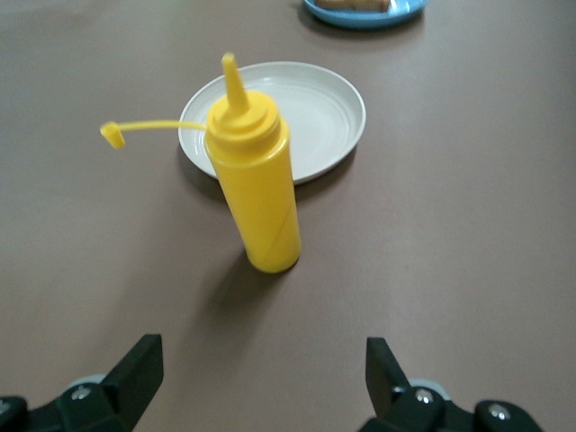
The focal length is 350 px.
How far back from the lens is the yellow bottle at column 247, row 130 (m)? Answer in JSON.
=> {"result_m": 0.172}
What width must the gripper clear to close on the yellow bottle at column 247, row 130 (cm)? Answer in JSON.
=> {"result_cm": 4.1}
